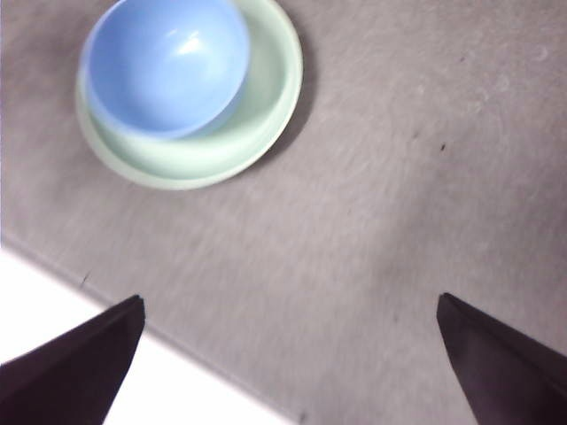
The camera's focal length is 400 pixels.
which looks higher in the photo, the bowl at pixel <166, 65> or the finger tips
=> The bowl at pixel <166, 65>
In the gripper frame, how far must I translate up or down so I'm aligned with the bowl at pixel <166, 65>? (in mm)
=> Up by 64 millimetres
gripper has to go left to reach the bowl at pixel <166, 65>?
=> Yes
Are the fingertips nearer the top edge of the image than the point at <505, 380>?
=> Yes
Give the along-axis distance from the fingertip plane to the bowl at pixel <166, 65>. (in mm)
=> Approximately 288 millimetres
